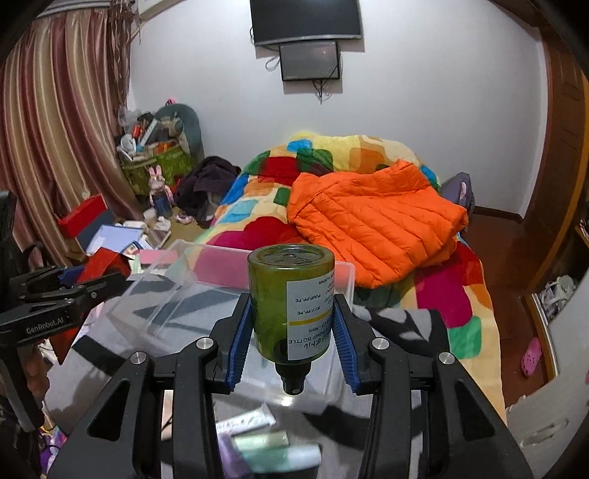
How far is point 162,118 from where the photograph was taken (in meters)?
1.482

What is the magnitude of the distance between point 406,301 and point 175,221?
1066 millimetres

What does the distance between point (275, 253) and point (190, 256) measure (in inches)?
10.46

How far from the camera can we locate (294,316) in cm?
9.3

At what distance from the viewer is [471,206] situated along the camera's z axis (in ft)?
4.309

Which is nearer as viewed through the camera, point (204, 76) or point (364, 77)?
point (364, 77)

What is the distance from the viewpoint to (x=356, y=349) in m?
0.073

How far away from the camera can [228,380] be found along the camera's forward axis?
0.062 m

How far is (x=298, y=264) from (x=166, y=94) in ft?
7.258

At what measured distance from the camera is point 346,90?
128.3 centimetres

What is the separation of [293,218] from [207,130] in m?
1.553

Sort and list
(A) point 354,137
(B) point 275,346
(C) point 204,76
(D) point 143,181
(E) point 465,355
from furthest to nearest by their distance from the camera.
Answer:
(D) point 143,181, (C) point 204,76, (A) point 354,137, (E) point 465,355, (B) point 275,346

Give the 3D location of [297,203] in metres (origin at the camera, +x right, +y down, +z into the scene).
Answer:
(0.023, -0.117, 0.637)

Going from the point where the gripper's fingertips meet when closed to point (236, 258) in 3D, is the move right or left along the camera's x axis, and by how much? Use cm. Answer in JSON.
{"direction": "left", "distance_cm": 7.2}

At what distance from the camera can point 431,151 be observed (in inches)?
54.50

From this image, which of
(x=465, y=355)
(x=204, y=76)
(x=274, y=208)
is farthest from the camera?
(x=204, y=76)

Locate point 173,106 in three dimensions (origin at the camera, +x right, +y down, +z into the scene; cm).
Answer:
(-97.9, -117.0, 147.9)

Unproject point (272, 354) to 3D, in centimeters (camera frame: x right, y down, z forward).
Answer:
(-0.8, 5.2, 9.9)

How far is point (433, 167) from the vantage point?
1.454m

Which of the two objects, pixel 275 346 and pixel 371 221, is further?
pixel 371 221

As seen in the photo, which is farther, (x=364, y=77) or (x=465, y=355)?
(x=364, y=77)

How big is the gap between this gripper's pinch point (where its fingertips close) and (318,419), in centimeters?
14.6

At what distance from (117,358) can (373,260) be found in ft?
1.592

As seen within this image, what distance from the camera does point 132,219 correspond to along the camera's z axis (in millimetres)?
1597

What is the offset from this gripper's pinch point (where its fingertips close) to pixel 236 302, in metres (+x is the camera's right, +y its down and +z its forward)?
(-0.078, 0.046, 0.185)

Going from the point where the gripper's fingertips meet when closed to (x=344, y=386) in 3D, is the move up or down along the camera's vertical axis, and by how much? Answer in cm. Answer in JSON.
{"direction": "down", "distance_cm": 11.5}

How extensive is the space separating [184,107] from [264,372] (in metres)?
1.982
